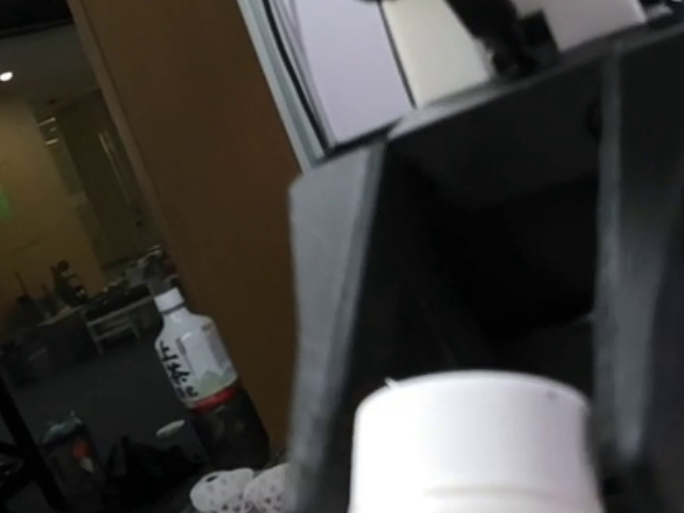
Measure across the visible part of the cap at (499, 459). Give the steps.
Actual size ~ 2.5 cm
Endpoints: (352, 461), (588, 459)
Size in pixels = sqrt((588 - 352)**2 + (461 - 459)**2) = 236 px
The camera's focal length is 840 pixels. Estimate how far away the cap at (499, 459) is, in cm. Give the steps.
Depth = focal length * actual size / size in pixels = 840 * 2.5 / 236 = 8.9 cm
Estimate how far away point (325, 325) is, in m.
0.12
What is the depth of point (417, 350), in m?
0.14
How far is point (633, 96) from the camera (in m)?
0.12
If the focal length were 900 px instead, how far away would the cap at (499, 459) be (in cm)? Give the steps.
Depth = focal length * actual size / size in pixels = 900 * 2.5 / 236 = 9.5 cm
